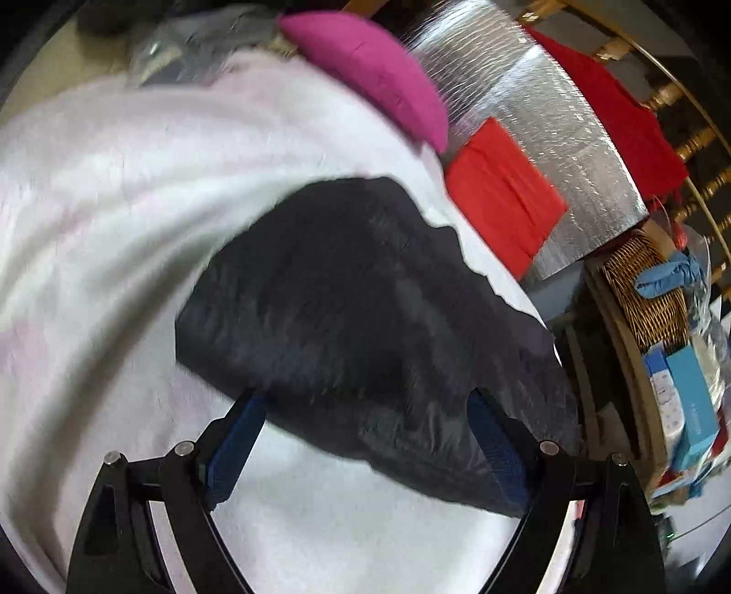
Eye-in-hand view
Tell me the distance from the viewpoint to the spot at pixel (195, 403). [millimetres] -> 130
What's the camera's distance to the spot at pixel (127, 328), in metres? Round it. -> 0.12
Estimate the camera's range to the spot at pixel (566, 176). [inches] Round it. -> 25
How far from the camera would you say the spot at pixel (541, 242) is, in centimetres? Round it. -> 69
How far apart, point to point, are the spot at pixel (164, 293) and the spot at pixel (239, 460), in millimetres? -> 123
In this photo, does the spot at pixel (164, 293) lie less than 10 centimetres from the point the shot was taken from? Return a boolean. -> false
